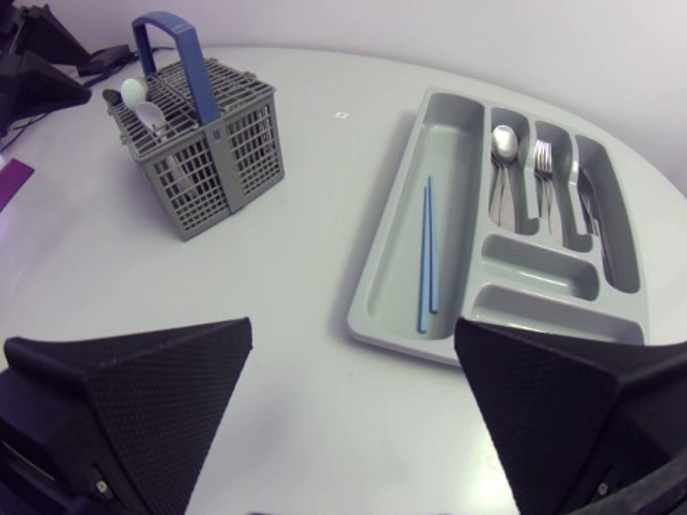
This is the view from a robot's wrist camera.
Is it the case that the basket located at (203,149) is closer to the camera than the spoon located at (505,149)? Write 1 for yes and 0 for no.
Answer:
1
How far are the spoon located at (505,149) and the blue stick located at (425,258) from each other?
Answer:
~0.215 metres.
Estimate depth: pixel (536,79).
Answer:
~0.514 metres.
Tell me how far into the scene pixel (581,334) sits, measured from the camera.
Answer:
~0.249 metres.
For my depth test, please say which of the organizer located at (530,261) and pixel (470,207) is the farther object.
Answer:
Pixel (470,207).
